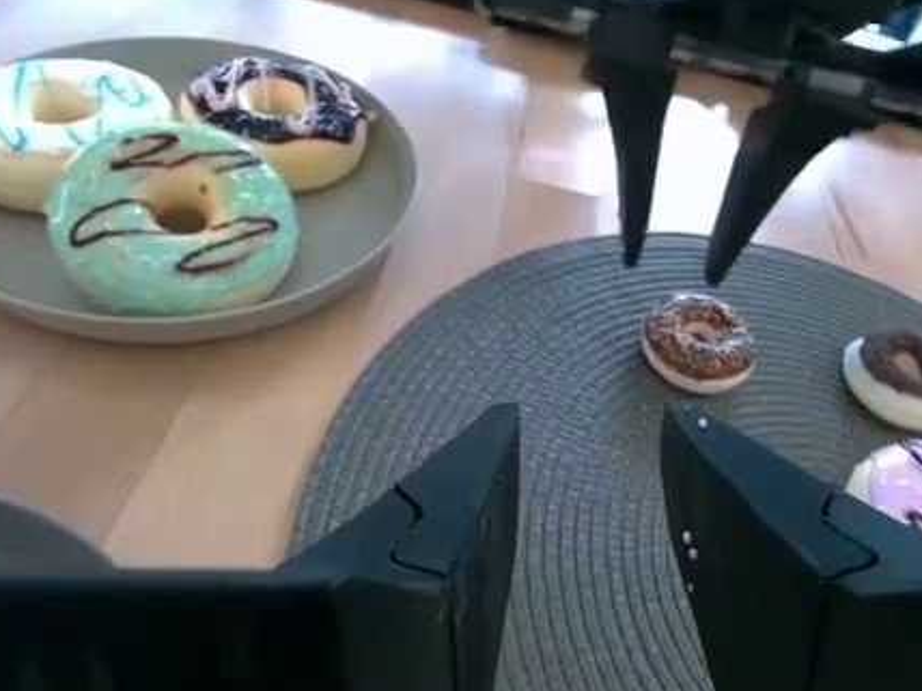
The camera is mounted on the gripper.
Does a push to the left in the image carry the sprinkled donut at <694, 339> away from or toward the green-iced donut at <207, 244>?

toward

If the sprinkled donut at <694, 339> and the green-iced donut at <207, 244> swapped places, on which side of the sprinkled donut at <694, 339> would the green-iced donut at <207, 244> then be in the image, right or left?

right

